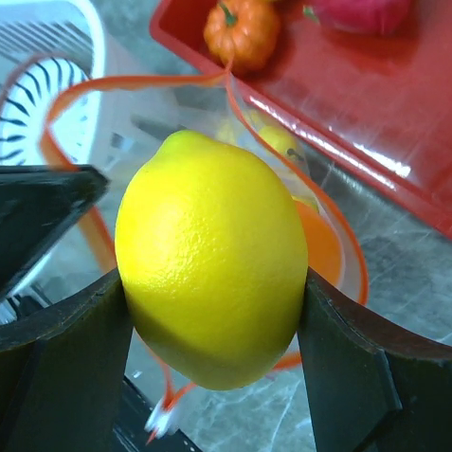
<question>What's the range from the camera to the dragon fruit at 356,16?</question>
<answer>Close to 31.1 centimeters.</answer>
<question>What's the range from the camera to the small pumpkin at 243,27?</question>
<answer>Close to 37.5 centimeters.</answer>
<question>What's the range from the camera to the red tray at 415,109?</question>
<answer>Close to 34.2 centimeters.</answer>
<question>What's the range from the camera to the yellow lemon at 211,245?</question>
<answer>Close to 10.4 centimeters.</answer>
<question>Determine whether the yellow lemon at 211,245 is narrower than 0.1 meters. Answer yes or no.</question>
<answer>yes</answer>
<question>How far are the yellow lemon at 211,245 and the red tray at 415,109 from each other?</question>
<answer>Somewhere around 31.8 centimeters.</answer>
